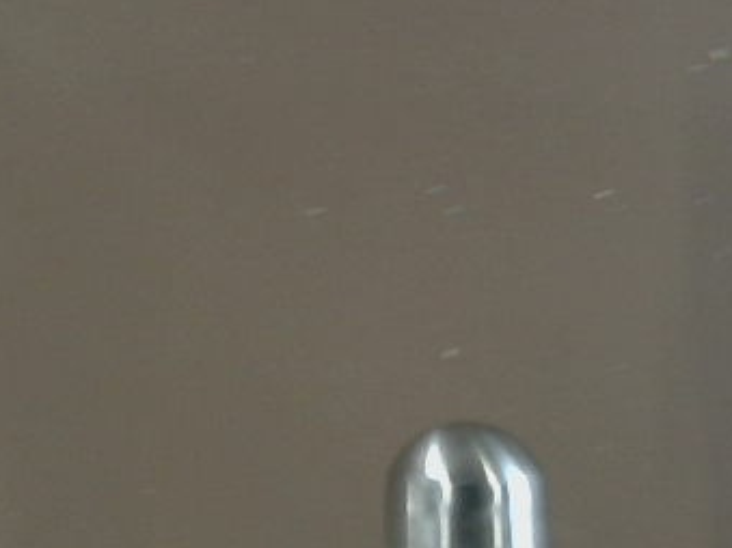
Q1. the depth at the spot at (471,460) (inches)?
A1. 4.8 inches from the camera.

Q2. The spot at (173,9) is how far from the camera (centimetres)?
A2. It's about 26.5 centimetres away.

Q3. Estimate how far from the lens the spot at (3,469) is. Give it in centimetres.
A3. Roughly 25.3 centimetres from the viewpoint.

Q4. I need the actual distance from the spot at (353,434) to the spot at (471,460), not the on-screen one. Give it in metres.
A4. Approximately 0.136 metres.

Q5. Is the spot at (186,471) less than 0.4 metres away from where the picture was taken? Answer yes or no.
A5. yes

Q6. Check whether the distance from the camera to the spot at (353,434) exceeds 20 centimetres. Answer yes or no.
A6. yes

